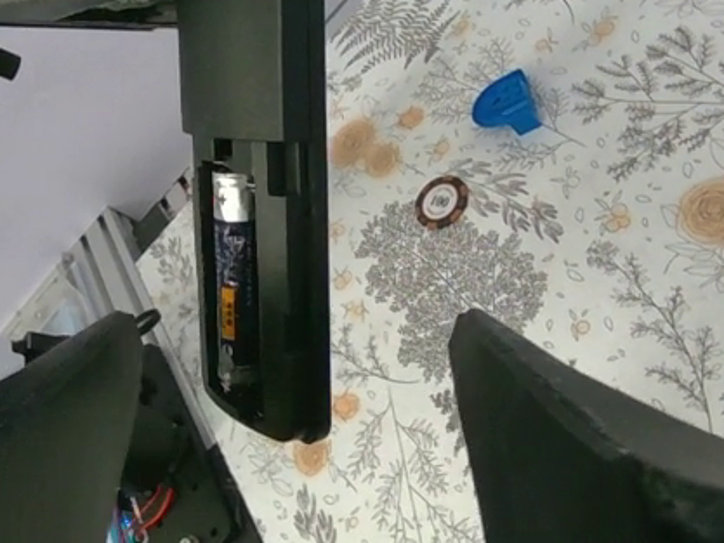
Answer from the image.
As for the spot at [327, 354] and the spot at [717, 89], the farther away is the spot at [717, 89].
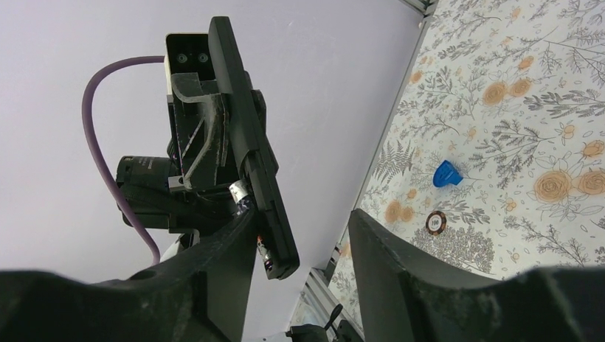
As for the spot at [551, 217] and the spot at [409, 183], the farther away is the spot at [409, 183].
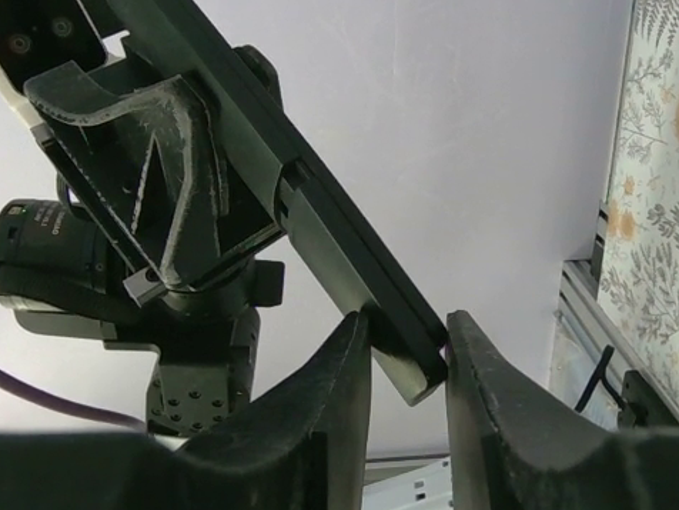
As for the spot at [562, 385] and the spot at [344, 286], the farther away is the spot at [562, 385].
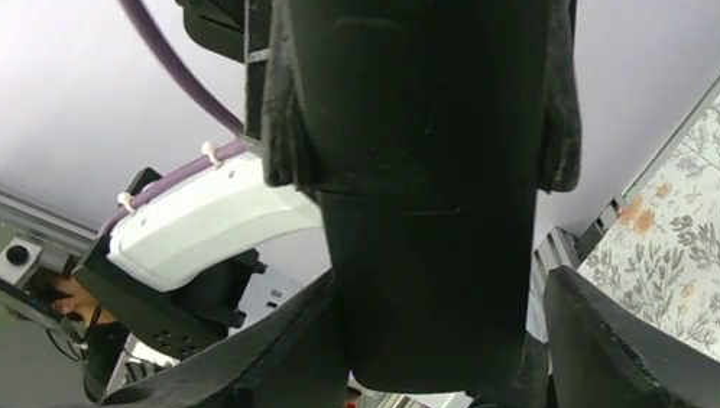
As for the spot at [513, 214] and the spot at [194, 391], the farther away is the spot at [513, 214].
